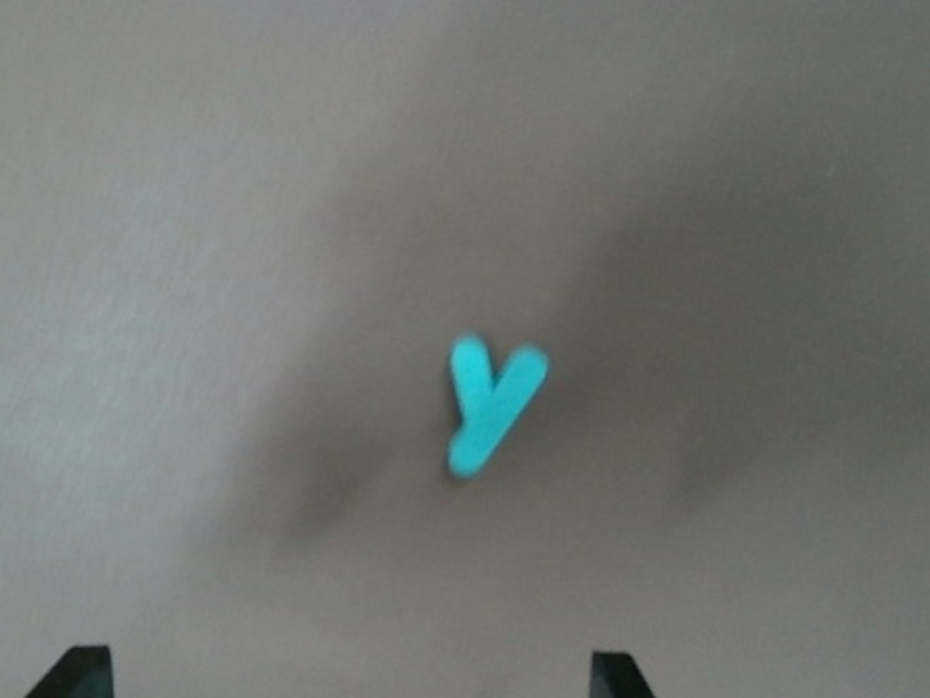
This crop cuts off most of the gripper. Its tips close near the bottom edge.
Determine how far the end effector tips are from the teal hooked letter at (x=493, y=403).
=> 0.072 metres.
